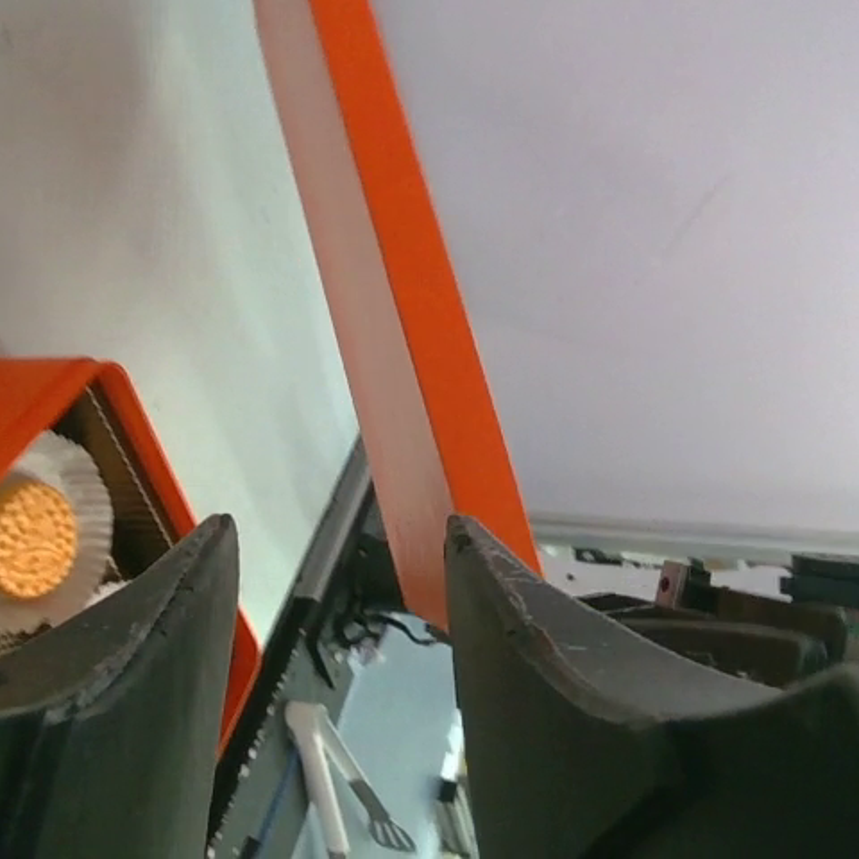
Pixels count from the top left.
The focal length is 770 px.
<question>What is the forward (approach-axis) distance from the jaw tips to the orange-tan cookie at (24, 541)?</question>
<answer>8.3 centimeters</answer>
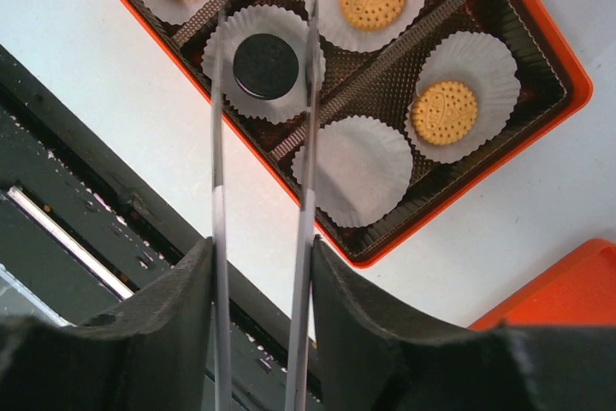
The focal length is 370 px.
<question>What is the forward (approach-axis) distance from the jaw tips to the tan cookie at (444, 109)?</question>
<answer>15.6 centimeters</answer>
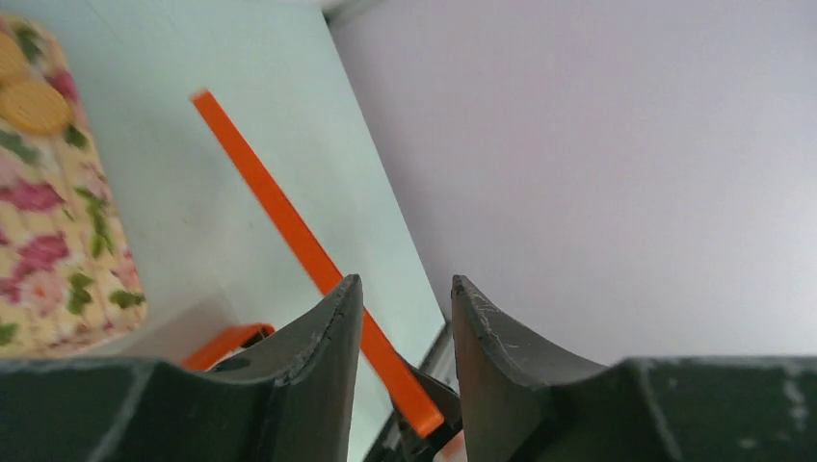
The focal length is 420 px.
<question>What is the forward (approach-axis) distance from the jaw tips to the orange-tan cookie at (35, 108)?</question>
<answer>23.2 centimeters</answer>
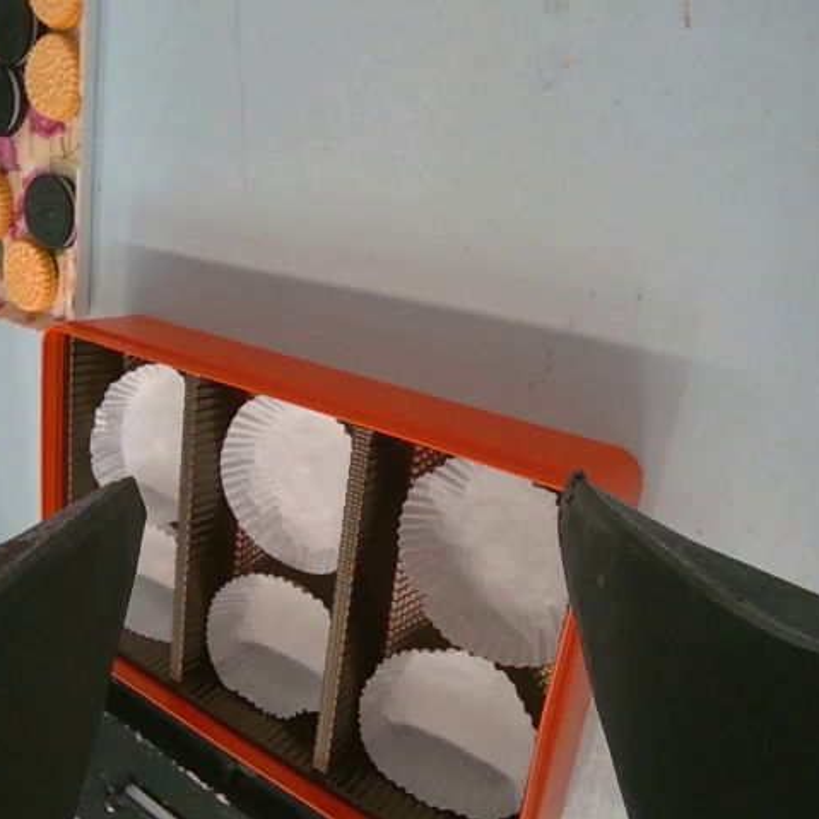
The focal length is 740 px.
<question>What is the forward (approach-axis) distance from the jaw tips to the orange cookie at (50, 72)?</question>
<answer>35.8 centimeters</answer>
